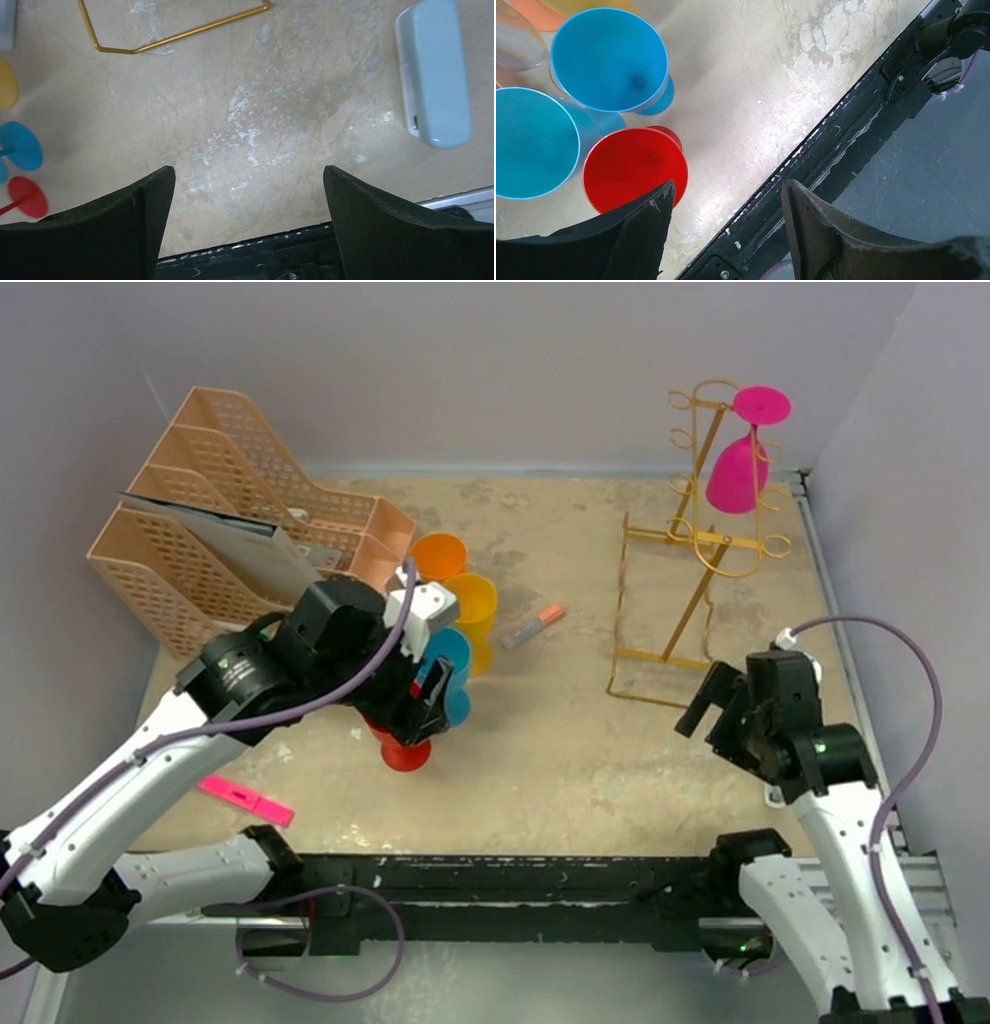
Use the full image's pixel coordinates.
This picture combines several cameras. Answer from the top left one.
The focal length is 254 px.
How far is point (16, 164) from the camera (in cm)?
37.4
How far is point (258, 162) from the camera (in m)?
0.276
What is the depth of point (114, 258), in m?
0.084
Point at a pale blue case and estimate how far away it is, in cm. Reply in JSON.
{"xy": [434, 70], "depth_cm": 17.1}
